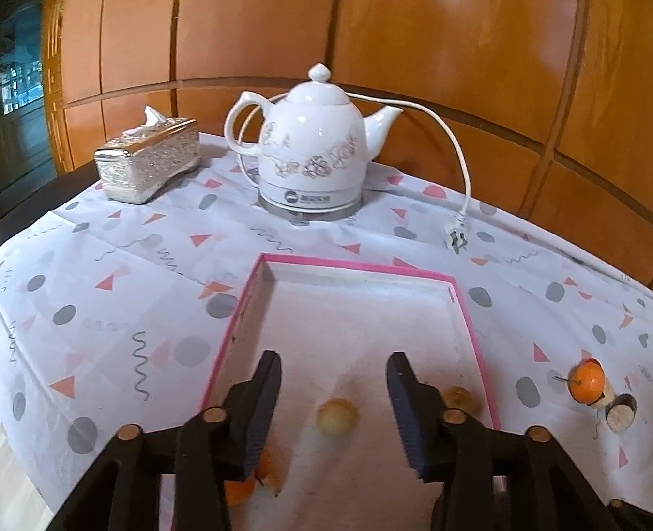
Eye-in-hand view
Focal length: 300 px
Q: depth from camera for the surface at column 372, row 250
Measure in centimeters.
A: 33.9 cm
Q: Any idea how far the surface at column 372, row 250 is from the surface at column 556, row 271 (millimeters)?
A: 300 mm
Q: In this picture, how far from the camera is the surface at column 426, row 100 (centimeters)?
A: 39.7 cm
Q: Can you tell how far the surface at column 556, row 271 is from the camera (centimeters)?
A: 35.6 cm
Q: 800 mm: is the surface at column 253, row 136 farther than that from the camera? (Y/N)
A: N
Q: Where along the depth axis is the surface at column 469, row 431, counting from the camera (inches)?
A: 2.6 in
